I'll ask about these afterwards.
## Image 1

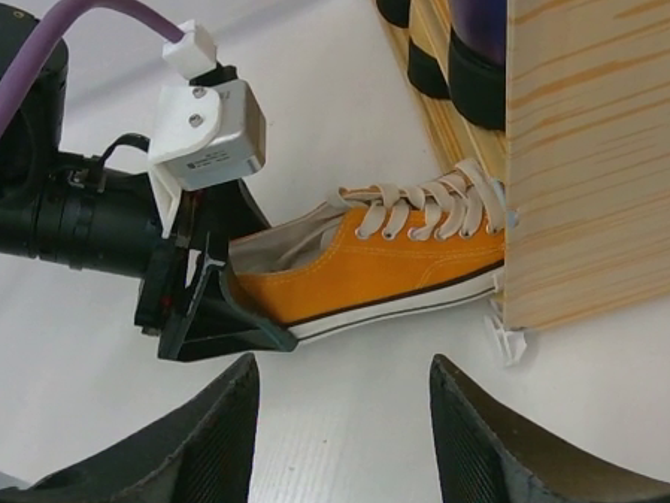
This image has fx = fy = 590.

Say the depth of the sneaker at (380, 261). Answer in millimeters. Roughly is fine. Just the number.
357
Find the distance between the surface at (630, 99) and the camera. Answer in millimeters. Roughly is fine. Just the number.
194
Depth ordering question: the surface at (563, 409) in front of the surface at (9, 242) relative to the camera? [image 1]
No.
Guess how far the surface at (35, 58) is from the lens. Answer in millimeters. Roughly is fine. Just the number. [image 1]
197
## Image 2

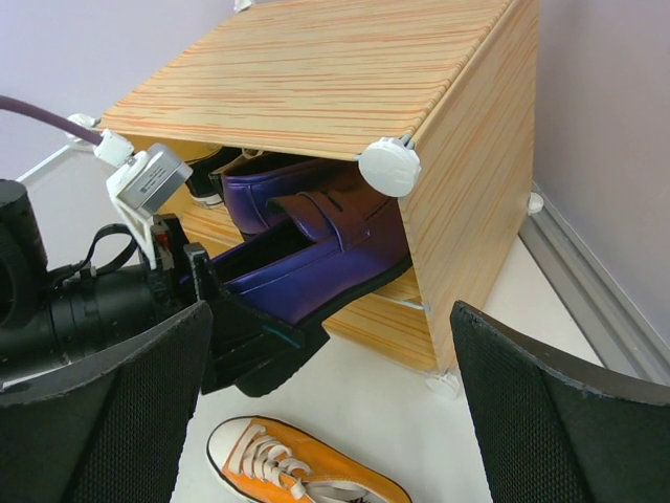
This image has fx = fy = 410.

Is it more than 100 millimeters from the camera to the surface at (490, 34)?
Yes.
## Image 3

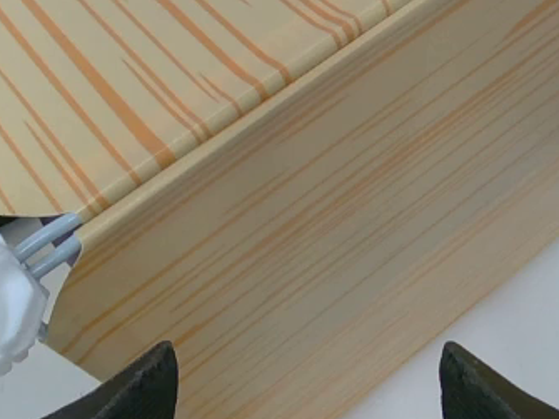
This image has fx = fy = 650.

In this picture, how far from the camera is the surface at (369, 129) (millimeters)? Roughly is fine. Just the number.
209
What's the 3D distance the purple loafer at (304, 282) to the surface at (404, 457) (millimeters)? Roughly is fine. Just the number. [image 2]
246
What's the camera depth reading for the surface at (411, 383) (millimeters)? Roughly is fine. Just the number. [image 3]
436
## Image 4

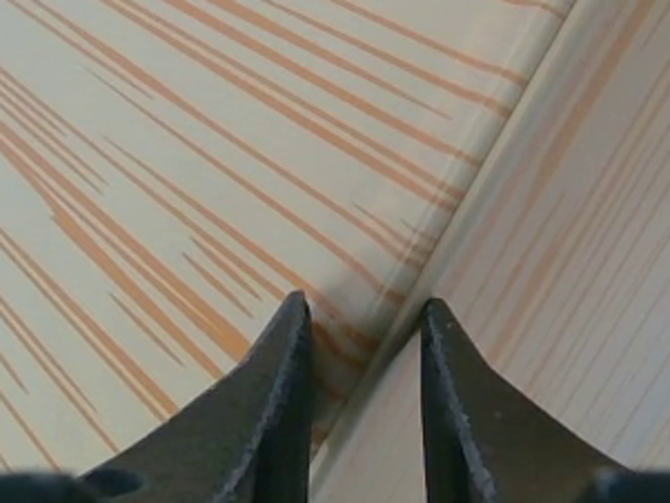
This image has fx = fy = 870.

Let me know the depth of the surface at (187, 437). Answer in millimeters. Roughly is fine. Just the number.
90
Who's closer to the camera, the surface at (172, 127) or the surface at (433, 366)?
surface at (433, 366)
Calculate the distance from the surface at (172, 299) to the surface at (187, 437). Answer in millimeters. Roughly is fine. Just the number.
89
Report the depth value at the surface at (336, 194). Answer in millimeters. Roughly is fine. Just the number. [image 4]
156
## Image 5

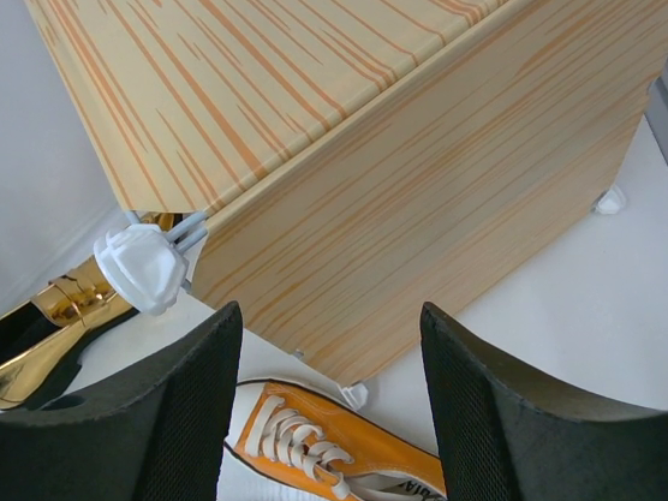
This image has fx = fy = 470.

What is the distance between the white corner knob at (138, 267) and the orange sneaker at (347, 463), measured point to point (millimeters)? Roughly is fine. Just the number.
274
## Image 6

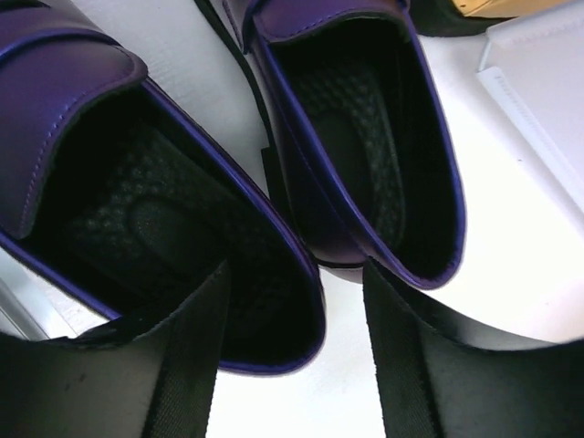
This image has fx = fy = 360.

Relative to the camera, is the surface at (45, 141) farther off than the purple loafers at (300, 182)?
No.
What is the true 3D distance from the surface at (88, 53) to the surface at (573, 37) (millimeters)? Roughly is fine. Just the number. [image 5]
240
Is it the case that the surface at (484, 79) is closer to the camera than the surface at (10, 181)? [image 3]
No.
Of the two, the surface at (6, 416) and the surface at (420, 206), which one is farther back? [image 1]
surface at (6, 416)
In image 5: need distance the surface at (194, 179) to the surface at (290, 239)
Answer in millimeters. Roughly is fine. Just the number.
50
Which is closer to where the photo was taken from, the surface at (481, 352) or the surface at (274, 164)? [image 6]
surface at (481, 352)
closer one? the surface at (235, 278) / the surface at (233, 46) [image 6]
surface at (235, 278)
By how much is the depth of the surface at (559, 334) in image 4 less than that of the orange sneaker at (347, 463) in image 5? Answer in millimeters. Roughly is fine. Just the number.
175
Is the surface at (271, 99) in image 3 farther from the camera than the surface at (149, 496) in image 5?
Yes.
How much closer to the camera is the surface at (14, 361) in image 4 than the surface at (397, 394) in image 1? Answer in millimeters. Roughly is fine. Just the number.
186
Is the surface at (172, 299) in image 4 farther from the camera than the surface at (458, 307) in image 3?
No.
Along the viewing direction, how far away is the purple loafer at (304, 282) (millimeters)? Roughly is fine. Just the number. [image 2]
318
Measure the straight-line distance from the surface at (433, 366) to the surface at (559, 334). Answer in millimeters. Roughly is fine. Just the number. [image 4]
84
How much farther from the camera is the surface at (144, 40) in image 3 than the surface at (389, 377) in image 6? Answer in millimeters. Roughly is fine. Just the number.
83
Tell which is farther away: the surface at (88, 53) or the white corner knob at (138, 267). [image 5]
surface at (88, 53)
